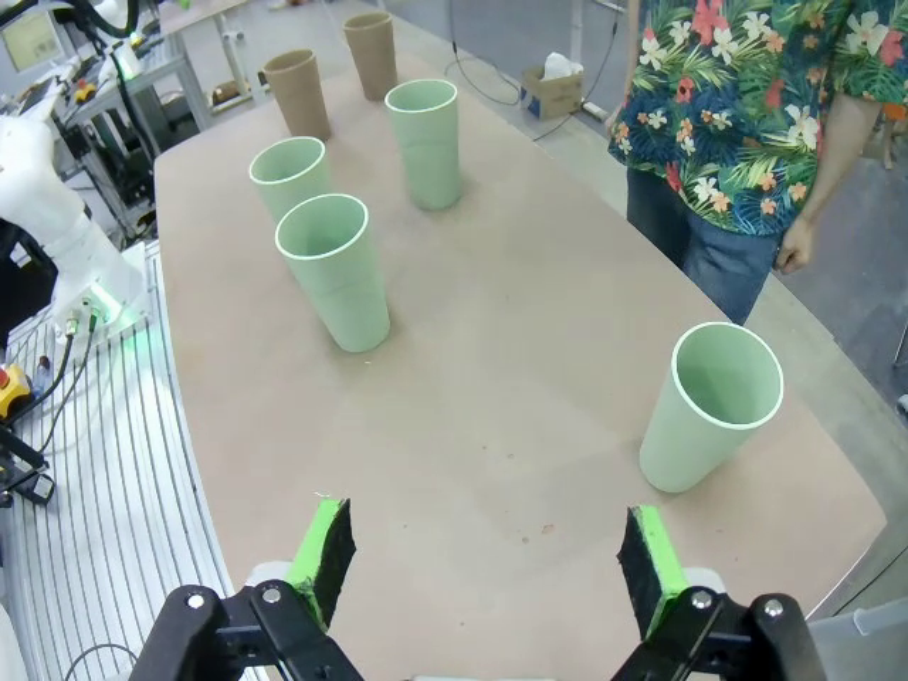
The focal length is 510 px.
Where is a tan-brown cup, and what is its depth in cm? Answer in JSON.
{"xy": [291, 74], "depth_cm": 67.3}
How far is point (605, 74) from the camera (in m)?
2.271
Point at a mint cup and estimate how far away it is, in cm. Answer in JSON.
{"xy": [724, 389], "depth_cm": 37.4}
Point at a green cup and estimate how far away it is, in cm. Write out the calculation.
Pixel: (322, 237)
Edges: (300, 282), (377, 266)
Size in the image = sqrt((377 - 300)^2 + (282 - 266)^2) = 79 px
Real size: about 7.4 cm
Distance from the camera = focal length * real size / size in the image = 510 * 7.4 / 79 = 47.8 cm
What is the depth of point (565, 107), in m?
2.310
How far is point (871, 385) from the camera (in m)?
1.380
